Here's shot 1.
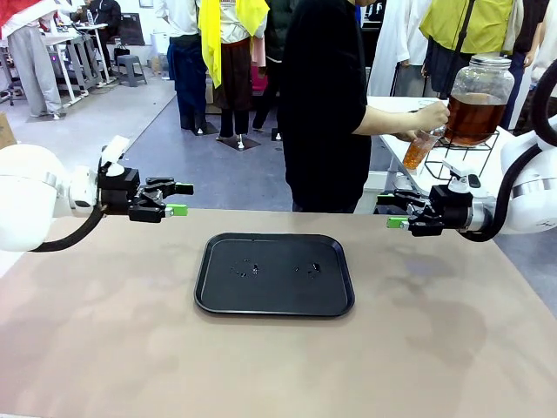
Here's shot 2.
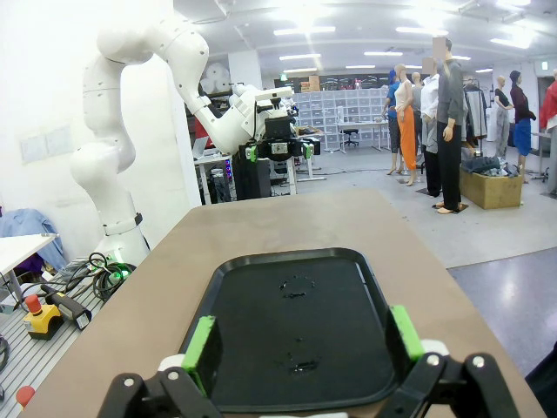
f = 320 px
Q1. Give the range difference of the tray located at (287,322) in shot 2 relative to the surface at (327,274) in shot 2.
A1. Just about -0.10m.

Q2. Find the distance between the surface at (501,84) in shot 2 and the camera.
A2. It's about 3.72m away.

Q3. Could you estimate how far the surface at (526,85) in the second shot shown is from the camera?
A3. It's roughly 4.53m from the lens.

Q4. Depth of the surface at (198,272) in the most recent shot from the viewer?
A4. Roughly 0.57m.

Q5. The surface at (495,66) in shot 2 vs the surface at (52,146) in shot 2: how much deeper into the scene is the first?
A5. The gap is 3.38m.

